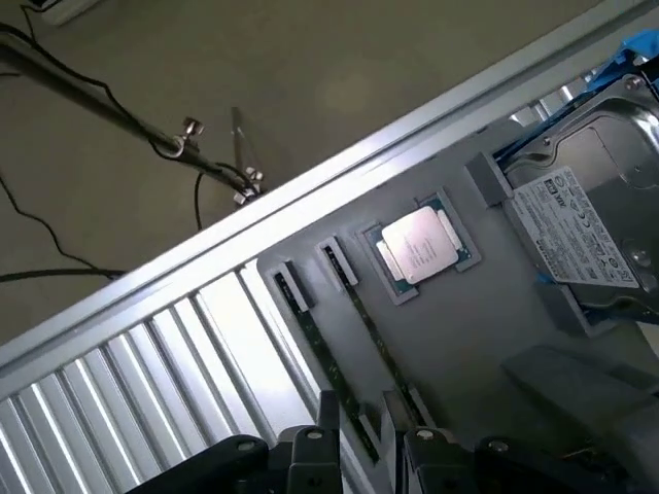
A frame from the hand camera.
Prompt: The long thin dark-green RAM stick at (312,336) is how far from the camera? Answer in meters.
Response: 0.266 m

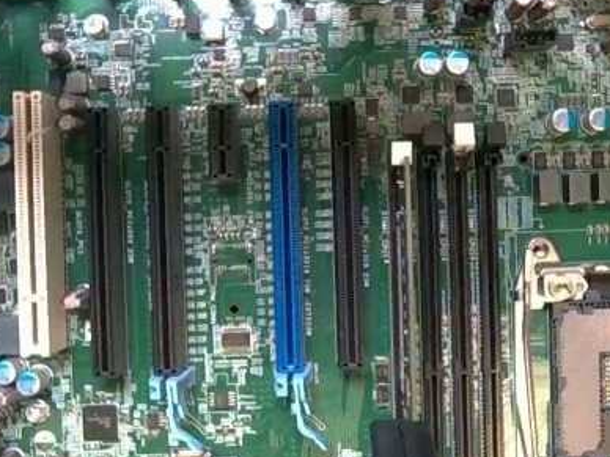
Prompt: The spot at (148,438) is how far from the camera? Answer in meters.
Response: 0.221 m

